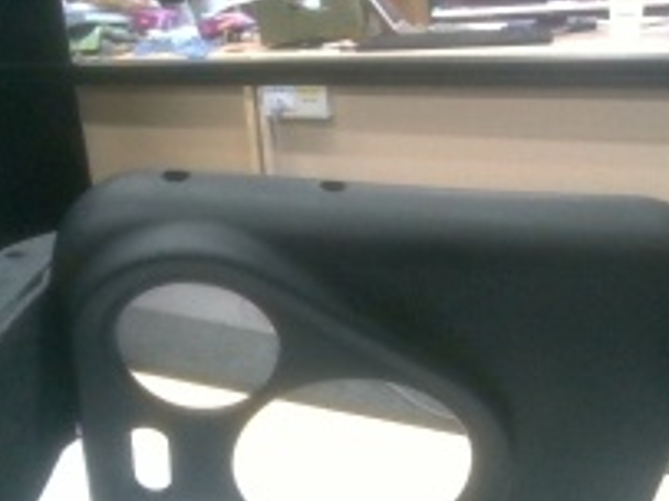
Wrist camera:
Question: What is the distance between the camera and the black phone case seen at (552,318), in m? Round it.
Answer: 0.08m

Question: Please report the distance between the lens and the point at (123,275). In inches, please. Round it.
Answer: 3in

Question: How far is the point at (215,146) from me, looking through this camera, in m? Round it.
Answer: 1.83m

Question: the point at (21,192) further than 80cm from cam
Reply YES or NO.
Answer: YES

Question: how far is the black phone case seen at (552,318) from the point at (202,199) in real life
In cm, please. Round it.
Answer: 4cm

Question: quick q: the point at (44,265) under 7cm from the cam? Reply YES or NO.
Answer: NO

